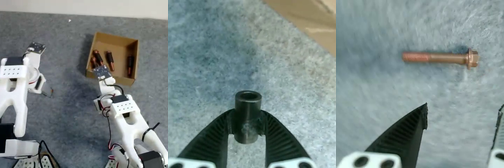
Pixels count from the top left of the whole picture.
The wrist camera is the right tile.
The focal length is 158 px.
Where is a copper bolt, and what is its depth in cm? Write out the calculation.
Position in the image: (439, 57)
Edge pixels: (402, 58), (478, 58)
Apparent size = 478 - 402 = 76 px
Physical size: about 7.3 cm
Depth = focal length * physical size / apparent size = 158 * 7.3 / 76 = 15.2 cm
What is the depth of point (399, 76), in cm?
16.9
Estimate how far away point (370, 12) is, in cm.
14.6
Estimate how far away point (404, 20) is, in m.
0.148
